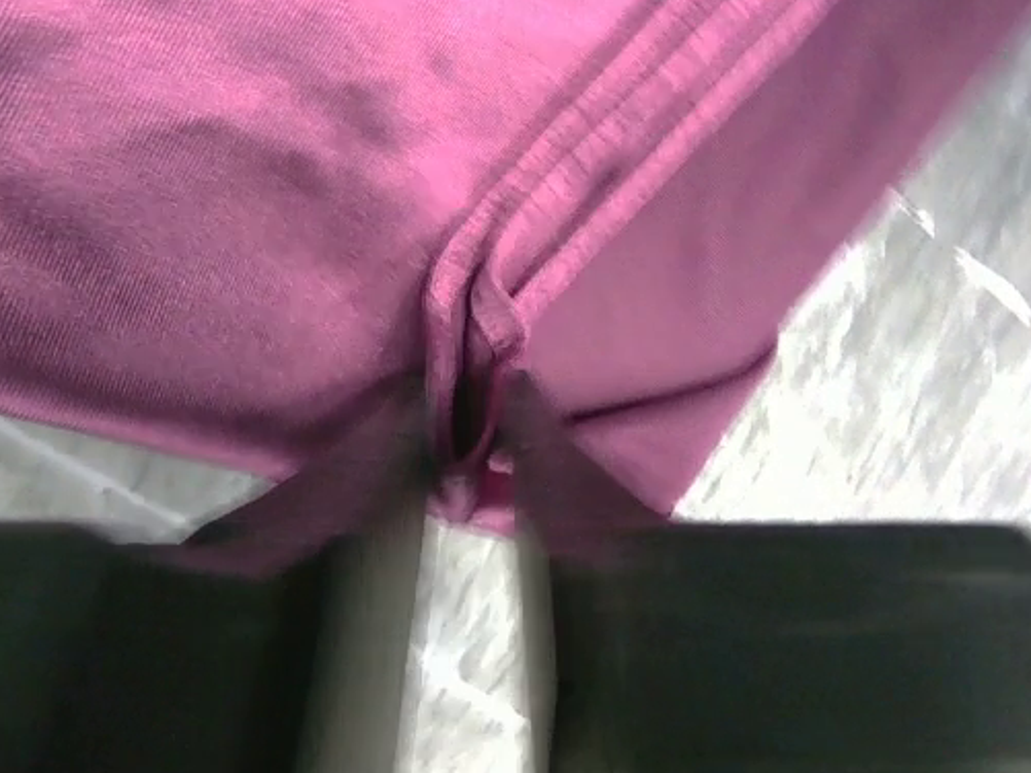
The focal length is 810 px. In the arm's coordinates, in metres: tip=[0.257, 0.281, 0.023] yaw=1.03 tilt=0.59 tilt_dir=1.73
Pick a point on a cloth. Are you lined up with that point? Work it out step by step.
Cloth: pixel (245, 114)
Spot straight below the gripper: (465, 381)
Offset right in the image: about -0.031 m
Offset up in the image: about 0.054 m
Image right, in the arm's axes = (cos(yaw), sin(yaw)) = (cos(1.03), sin(1.03)) = (0.515, 0.857)
Image up, in the arm's axes = (-sin(yaw), cos(yaw)) = (-0.857, 0.515)
Move = offset right * image right + offset up * image up = -0.031 * (0.515, 0.857) + 0.054 * (-0.857, 0.515) = (-0.062, 0.001) m
Target = tip + move = (0.257, 0.281) + (-0.062, 0.001) = (0.195, 0.282) m
Length of the move = sqrt((-0.062)^2 + 0.001^2) = 0.062 m
Lined up (within 0.02 m)? 0.062 >= 0.02, so no
